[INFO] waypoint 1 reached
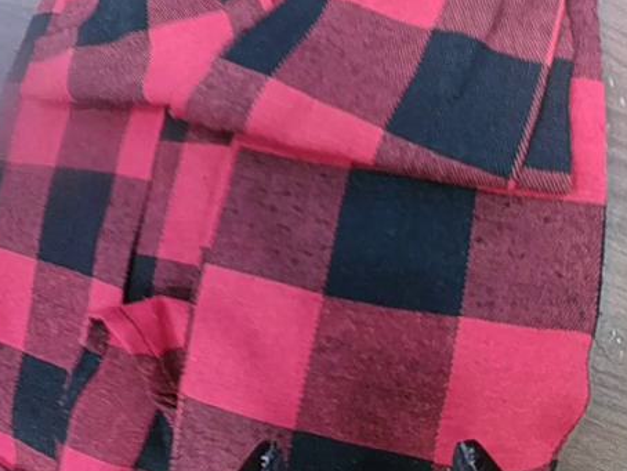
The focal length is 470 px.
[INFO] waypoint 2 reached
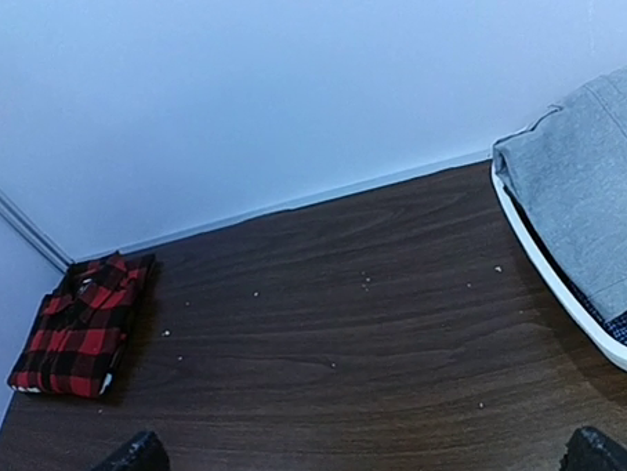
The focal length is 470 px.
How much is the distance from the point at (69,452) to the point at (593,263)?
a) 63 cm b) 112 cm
a
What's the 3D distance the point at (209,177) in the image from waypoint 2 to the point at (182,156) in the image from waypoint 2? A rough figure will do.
5 cm.
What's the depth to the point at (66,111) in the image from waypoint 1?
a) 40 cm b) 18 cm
b
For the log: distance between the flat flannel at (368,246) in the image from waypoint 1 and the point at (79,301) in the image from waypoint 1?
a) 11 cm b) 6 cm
a
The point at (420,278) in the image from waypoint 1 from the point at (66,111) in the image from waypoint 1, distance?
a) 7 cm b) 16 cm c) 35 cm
b
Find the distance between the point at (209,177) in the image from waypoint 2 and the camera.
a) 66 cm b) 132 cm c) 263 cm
a
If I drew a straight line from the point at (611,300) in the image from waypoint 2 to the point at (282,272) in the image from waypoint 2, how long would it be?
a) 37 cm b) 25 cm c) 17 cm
a
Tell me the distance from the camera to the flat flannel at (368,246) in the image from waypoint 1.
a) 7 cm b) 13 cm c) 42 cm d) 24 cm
b
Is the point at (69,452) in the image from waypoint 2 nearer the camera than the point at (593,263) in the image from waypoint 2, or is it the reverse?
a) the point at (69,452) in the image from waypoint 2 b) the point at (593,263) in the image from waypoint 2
b
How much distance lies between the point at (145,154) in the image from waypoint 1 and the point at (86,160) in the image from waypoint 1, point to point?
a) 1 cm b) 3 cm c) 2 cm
b
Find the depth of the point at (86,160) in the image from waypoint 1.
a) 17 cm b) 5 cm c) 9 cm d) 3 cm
a
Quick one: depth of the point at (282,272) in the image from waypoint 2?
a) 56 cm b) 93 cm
a
